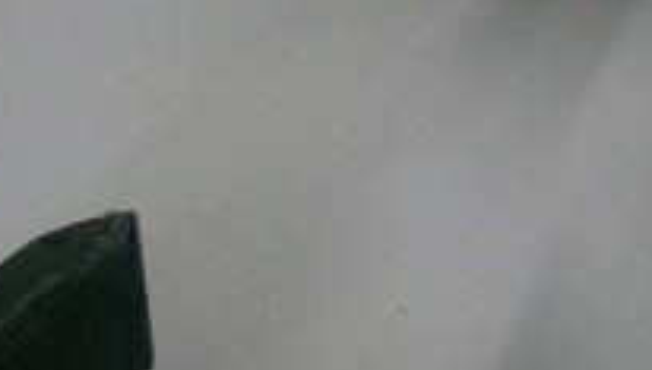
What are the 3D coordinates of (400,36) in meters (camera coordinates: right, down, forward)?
(0.025, -0.049, 0.225)

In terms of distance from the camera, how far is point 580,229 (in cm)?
17.8

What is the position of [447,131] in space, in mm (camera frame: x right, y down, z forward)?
(36, -16, 199)

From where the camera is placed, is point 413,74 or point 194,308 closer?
point 194,308

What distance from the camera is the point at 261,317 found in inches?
6.26

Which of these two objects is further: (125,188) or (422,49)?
(422,49)

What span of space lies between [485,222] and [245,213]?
6.2 centimetres

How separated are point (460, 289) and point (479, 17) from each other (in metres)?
0.110

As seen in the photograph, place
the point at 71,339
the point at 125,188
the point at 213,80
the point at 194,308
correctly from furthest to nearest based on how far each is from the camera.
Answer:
1. the point at 213,80
2. the point at 125,188
3. the point at 194,308
4. the point at 71,339

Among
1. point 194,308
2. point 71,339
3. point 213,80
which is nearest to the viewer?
point 71,339

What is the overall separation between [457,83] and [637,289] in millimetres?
83

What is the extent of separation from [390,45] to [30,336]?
0.557 ft

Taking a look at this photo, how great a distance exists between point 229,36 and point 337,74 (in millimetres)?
36

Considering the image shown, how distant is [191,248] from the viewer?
0.558 feet

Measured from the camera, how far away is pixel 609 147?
198mm

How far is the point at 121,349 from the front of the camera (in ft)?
0.273

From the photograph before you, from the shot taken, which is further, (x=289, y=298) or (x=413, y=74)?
(x=413, y=74)

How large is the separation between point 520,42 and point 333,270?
0.111 meters

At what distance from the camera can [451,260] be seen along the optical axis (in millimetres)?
171

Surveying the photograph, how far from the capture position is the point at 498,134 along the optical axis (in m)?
0.199

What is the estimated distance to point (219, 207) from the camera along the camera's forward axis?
0.584 ft

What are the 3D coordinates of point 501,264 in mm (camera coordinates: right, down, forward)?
(45, 20, 170)

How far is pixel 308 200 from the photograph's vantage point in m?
0.180
